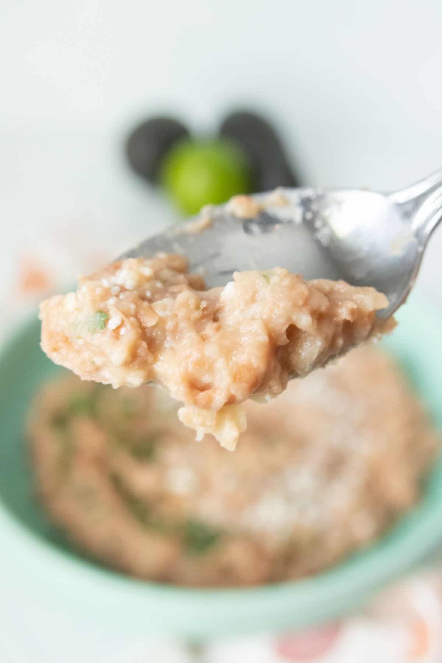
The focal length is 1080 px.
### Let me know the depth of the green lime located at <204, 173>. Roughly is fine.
Roughly 61 cm

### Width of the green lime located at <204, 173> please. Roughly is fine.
Roughly 5 cm

